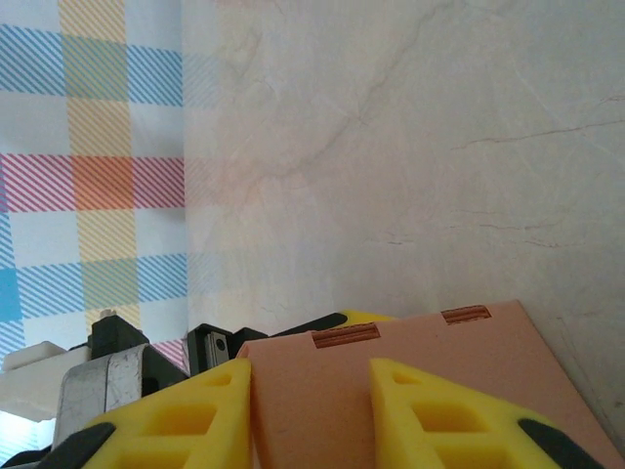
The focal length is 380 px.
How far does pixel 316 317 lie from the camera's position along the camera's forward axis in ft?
0.879

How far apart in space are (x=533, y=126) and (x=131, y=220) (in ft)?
2.149

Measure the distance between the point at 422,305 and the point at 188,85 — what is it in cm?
50.7

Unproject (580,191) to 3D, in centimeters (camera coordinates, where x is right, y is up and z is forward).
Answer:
(8.3, 1.4, 11.6)

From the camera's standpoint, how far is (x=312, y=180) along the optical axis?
0.260 meters

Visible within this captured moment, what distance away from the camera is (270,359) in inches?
3.80

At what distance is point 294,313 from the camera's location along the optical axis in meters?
0.298

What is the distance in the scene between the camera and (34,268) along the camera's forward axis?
60.6 centimetres

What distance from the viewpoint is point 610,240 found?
0.110 metres

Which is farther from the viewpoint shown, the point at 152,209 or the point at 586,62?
the point at 152,209

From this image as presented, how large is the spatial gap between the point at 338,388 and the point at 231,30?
0.382 metres

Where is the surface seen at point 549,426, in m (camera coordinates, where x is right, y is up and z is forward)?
(0.039, -0.030, 0.061)

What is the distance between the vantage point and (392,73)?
0.184m

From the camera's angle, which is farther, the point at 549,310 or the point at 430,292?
the point at 430,292

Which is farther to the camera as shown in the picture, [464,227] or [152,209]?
[152,209]

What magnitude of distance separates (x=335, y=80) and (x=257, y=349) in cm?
17.9

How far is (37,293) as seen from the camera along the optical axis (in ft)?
2.019
